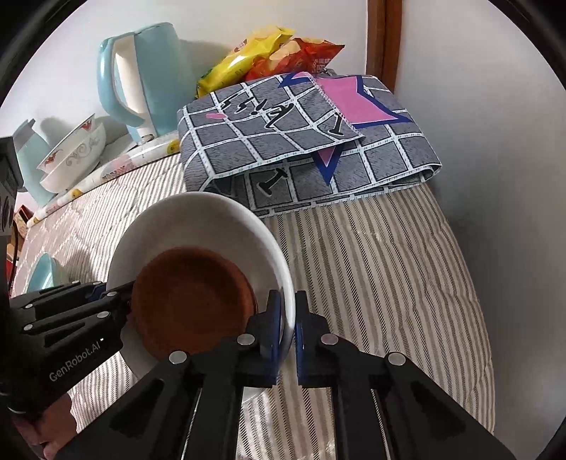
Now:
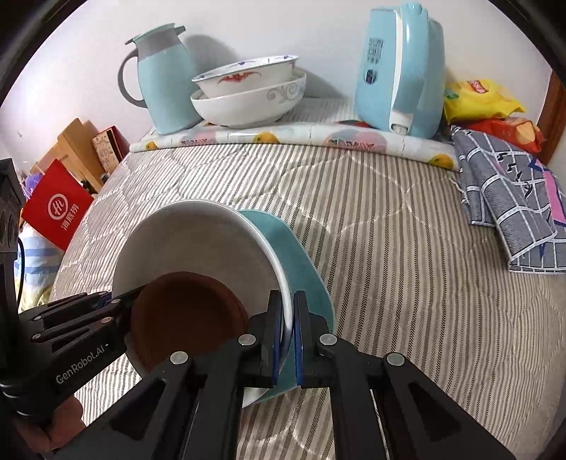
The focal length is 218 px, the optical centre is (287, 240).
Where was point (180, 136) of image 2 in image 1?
[45, 207]
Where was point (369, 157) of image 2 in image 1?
[127, 176]
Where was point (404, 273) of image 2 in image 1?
hidden
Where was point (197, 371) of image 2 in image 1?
on the gripper
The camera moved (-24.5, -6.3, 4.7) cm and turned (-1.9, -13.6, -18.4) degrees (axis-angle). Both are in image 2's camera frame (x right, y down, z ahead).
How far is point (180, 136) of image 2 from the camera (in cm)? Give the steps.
In image 1: (45, 207)
Lens distortion: too large to triangulate
Depth by eye ≈ 31.8 cm
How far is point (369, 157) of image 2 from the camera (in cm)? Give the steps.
In image 1: (127, 176)
Lens distortion: too large to triangulate
Depth by eye ≈ 25.7 cm
